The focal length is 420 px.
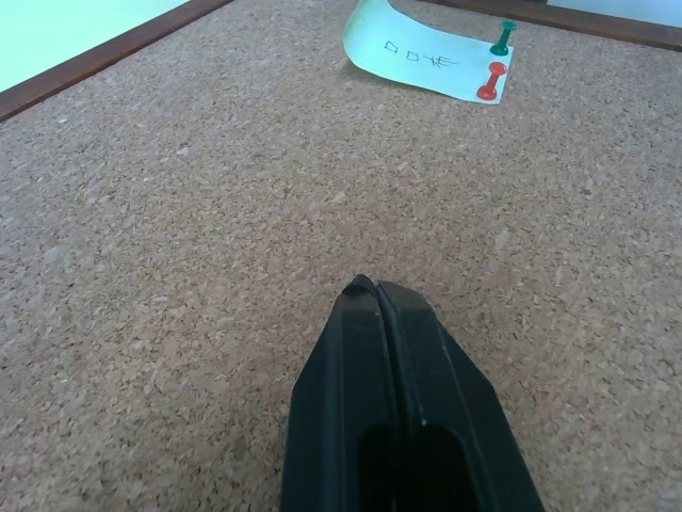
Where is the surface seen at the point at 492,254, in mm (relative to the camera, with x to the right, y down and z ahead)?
(41, -2, 114)

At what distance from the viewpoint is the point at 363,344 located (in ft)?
0.242

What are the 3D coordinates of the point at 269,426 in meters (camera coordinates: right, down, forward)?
(-0.016, 0.035, 0.088)

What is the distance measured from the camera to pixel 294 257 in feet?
0.379

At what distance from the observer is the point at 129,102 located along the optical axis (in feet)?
0.556

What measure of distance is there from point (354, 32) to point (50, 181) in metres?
0.137

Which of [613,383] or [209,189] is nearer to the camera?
[613,383]

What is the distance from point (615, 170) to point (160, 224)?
5.69 inches

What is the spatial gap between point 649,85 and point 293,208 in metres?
0.151

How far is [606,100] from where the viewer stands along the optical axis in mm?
158

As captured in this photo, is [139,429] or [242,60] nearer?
[139,429]

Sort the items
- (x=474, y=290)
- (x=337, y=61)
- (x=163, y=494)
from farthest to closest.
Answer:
(x=337, y=61), (x=474, y=290), (x=163, y=494)

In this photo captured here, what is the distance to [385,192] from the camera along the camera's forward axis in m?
0.130

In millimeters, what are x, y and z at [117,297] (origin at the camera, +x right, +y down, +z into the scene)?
(-59, 10, 109)

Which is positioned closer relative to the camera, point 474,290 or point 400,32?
point 474,290

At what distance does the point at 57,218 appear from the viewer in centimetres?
12.9

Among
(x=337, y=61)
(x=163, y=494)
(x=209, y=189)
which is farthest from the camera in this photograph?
(x=337, y=61)

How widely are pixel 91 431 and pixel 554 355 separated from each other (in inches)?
4.09

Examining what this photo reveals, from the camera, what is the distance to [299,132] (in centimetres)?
15.1

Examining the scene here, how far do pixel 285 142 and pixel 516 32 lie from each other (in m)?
0.132

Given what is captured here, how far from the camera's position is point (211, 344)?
0.329ft

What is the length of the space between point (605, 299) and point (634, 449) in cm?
3.6

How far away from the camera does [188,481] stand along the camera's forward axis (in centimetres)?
8.2
